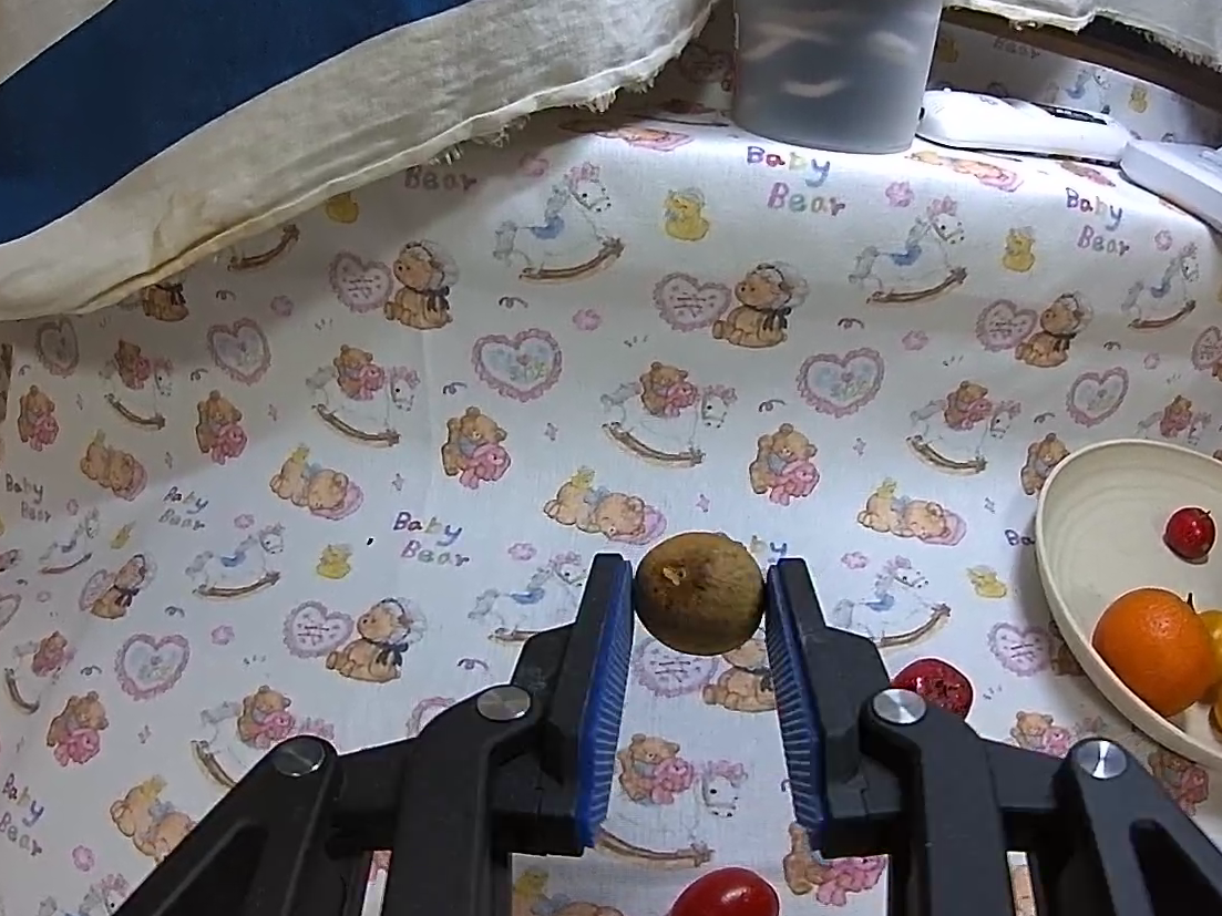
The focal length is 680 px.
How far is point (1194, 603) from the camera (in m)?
0.229
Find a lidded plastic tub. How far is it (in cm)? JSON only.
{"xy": [838, 16], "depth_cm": 20.8}
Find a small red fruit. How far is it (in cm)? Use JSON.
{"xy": [1189, 531], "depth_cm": 24.9}
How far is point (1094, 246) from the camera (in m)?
0.240
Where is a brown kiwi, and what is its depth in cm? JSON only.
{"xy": [699, 607], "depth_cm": 11.2}
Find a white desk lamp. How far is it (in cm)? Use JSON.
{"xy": [1215, 181], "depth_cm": 22.9}
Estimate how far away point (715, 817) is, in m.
0.170
